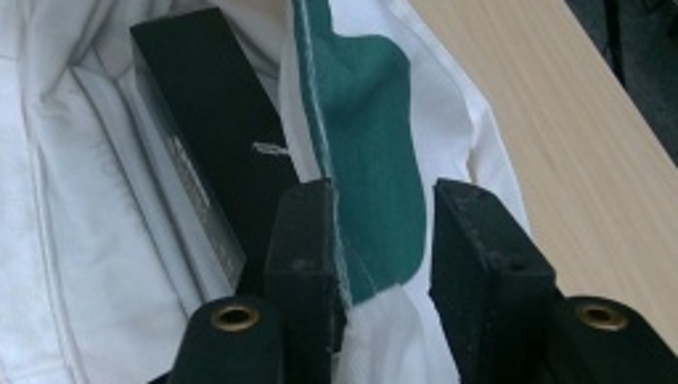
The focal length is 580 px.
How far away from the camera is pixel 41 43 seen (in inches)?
11.14

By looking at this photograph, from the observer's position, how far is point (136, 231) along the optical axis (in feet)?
0.901

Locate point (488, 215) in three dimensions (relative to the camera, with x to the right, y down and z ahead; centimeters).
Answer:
(2.3, 0.4, 9.1)

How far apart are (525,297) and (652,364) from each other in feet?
0.055

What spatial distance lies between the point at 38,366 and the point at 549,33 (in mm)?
428

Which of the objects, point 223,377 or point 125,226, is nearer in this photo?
point 223,377

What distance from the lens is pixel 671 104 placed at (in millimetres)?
1507

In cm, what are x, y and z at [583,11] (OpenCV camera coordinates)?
(66.4, -48.9, 155.8)

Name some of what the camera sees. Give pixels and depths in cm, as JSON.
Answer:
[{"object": "box", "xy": [213, 99], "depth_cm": 27.8}]

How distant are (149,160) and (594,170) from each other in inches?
12.11

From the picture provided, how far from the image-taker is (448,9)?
1.451 ft

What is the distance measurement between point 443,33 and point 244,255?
0.261 meters

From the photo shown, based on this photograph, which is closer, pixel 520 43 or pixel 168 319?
pixel 168 319

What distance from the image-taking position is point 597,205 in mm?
405

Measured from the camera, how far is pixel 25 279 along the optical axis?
0.795ft

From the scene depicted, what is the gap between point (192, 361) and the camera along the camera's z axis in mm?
63

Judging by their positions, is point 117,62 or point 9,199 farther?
point 117,62

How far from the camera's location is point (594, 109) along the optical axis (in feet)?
1.466
